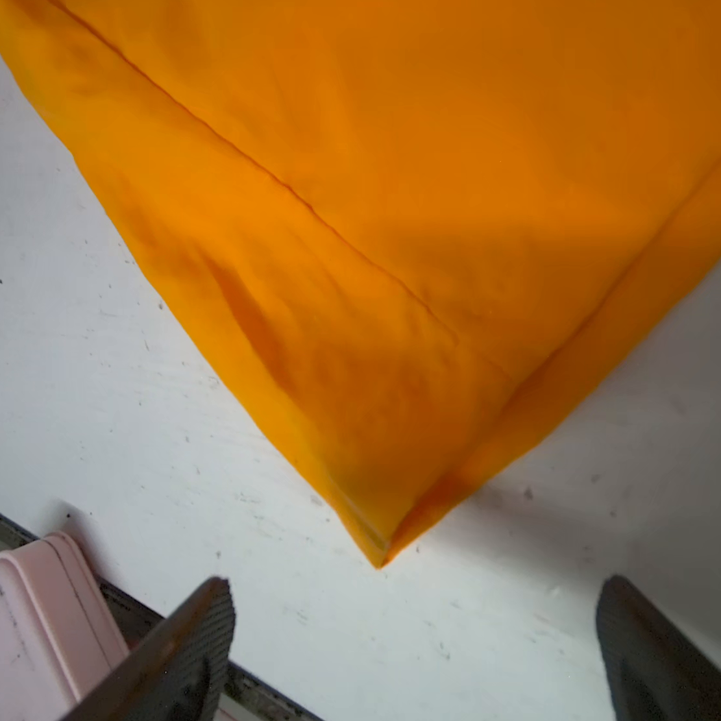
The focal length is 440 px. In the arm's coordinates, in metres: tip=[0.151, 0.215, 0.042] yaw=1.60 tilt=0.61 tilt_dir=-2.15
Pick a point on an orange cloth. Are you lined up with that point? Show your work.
Orange cloth: pixel (421, 178)
Spot straight below the gripper: (470, 526)
Gap right in the picture: about -0.012 m
Gap up in the picture: about 0.088 m
Picture right, in the arm's axes = (cos(yaw), sin(yaw)) = (cos(1.60), sin(1.60)) = (-0.029, 1.000)
Picture up, in the arm's axes = (-sin(yaw), cos(yaw)) = (-1.000, -0.029)
Move = gap right * picture right + gap up * picture up = -0.012 * (-0.029, 1.000) + 0.088 * (-1.000, -0.029) = (-0.088, -0.015) m
Target = tip + move = (0.151, 0.215) + (-0.088, -0.015) = (0.063, 0.200) m
Distance to move = sqrt((-0.088)^2 + (-0.015)^2) = 0.089 m
Lined up (within 0.02 m)? 0.089 >= 0.02, so no
